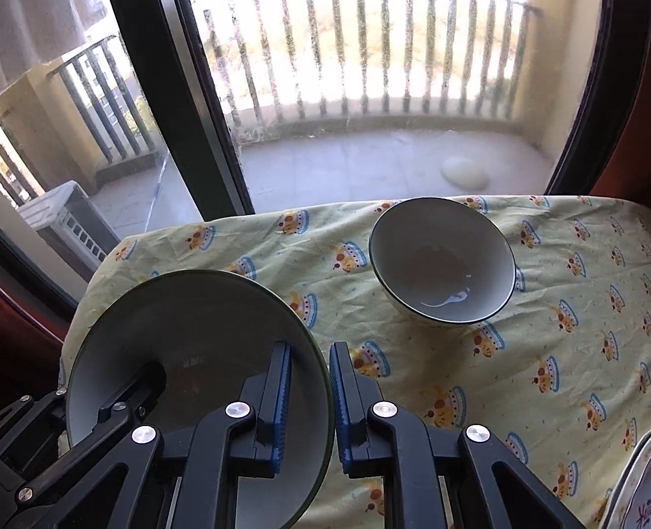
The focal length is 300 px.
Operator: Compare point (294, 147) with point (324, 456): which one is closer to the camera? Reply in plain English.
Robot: I'd say point (324, 456).
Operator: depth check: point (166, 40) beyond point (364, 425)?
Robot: yes
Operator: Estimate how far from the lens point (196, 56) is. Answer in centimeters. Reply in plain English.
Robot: 33.7cm, roughly.
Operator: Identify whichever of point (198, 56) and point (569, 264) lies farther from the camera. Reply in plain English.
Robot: That would be point (198, 56).
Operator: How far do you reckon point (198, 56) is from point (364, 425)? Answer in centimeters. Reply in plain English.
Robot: Best guess: 48.0cm.
